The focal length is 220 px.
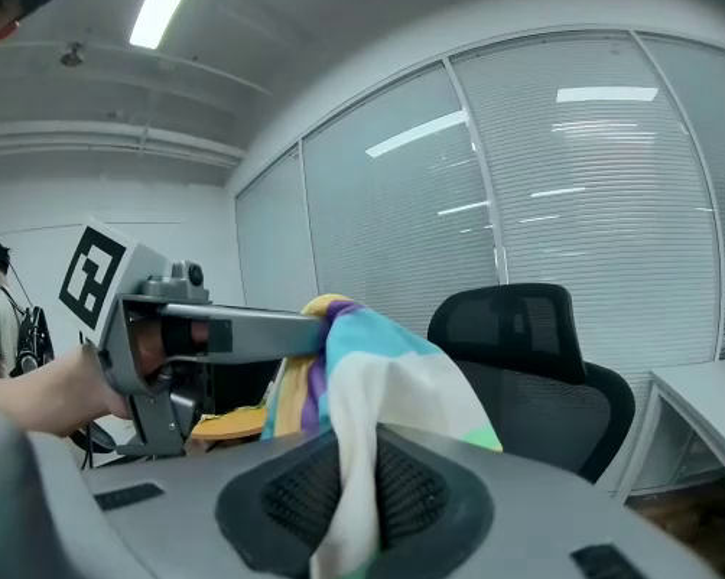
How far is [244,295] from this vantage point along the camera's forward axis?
6.368 ft

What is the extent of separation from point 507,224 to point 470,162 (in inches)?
12.34

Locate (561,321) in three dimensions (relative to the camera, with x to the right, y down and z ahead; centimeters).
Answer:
(31.5, 4.5, 27.1)

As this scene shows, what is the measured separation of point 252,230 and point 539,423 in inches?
82.78

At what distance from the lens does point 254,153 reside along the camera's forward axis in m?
1.684

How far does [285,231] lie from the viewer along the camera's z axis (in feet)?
4.954

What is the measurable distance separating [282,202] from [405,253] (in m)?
1.036

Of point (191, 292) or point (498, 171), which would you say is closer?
point (191, 292)

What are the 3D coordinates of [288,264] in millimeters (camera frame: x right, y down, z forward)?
(-531, -180, 1520)

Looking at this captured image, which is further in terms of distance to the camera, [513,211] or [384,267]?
[384,267]

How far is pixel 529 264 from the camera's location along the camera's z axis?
0.728 meters

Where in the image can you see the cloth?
(367, 469)

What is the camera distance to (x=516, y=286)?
377mm

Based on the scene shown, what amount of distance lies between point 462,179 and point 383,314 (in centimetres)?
73.7

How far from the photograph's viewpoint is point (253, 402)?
0.512 feet

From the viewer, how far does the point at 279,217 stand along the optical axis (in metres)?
1.540

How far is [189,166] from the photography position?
1732mm

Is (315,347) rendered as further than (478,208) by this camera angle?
No
